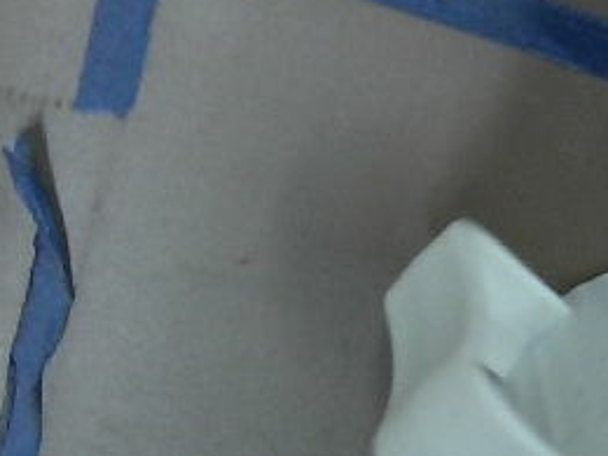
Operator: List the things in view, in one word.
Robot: Tape
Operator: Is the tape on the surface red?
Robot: No, the tape is blue.
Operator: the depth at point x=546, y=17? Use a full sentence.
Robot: Judging by eye, point x=546, y=17 is 17.9 centimetres from the camera.
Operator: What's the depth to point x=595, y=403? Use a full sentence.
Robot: The range from the camera to point x=595, y=403 is 15.5 centimetres.
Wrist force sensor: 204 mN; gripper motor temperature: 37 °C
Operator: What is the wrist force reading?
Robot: 204 mN
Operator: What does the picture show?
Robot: A smooth, pale white object sits at the lower right of a dull grey-brown surface marked with strips of blue tape.
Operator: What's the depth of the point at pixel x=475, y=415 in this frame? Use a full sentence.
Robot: The point at pixel x=475, y=415 is at a depth of 13.5 centimetres.
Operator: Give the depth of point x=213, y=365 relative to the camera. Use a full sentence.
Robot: The range from the camera to point x=213, y=365 is 20.8 centimetres.
